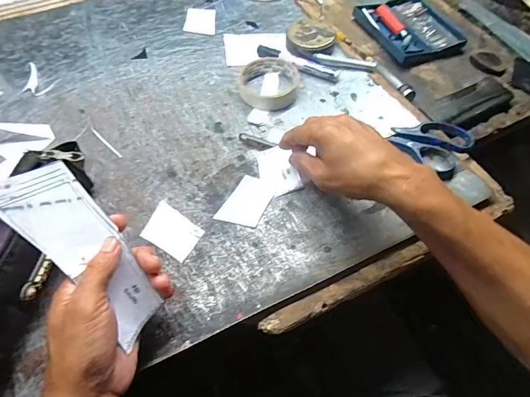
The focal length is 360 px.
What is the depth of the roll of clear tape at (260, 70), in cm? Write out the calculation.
Edge pixels: (237, 82), (300, 82)
Real size across the view ≈ 8.8 cm
Apparent size = 300 − 237 = 63 px
Distance = focal length × real size ÷ apparent size = 360 × 8.8 ÷ 63 = 50.3 cm
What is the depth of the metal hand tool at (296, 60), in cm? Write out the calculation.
Edge pixels: (257, 48), (337, 77)
Real size across the view ≈ 12.8 cm
Apparent size = √((337 − 257)² + (77 − 48)²) = 85 px
Distance = focal length × real size ÷ apparent size = 360 × 12.8 ÷ 85 = 54.2 cm
